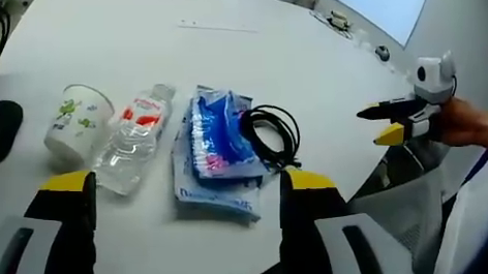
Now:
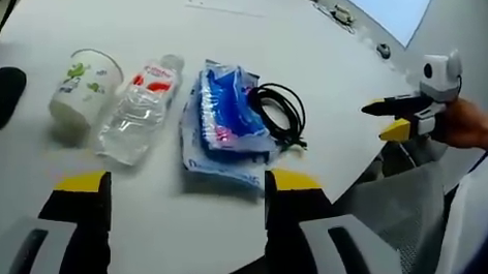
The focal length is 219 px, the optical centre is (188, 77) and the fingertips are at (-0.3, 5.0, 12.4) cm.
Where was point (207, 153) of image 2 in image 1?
[199, 181]
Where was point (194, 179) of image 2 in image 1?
[186, 207]
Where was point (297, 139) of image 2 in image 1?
[291, 159]
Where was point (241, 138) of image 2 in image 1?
[231, 165]
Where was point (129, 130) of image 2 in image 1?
[120, 164]
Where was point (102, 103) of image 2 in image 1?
[94, 138]
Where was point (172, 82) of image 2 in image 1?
[161, 114]
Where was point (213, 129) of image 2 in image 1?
[204, 158]
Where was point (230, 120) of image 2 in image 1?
[221, 147]
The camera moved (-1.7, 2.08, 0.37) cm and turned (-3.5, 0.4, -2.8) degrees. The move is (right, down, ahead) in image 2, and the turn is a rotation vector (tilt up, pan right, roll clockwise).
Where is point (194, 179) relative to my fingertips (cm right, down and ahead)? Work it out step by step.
Same point in image 1: (186, 207)
Lens distortion: too large to triangulate
Estimated depth ≈ 22.2 cm
Right of the camera ≈ 0.7 cm
Down from the camera ≈ 11.2 cm
From the fingertips = (right, down, depth) - fingertips = (0.7, 11.2, 22.2) - (-0.3, 5.0, 12.4) = (1.0, 6.2, 9.8) cm
If I closed now, would that point be between the fingertips? no
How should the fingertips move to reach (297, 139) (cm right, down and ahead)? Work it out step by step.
Same point in image 1: (291, 159)
Lens distortion: noticeable, but triangulation still works here
Corrected for the turn = (291, 159) rotated by (3.5, -0.4, 2.8) degrees = (283, 149)
Shift in x = 283 - 297 = -14 px
Pixels from centre = 283 - 188 = 95 px
Depth = (focal length × move right - pixels from centre × move ahead) / shift = (219 × (-1.7) - 95 × 0.37) / (-14) = (-372.3 - 35.15) / (-14) = -407.45 / (-14) = 29.1 cm
Right of the camera ≈ 16.4 cm
Down from the camera ≈ 9.2 cm
From the fingertips = (right, down, depth) - fingertips = (16.4, 9.2, 29.1) - (-0.3, 5.0, 12.4) = (16.7, 4.2, 16.7) cm
If I closed now, would that point be between the fingertips? no
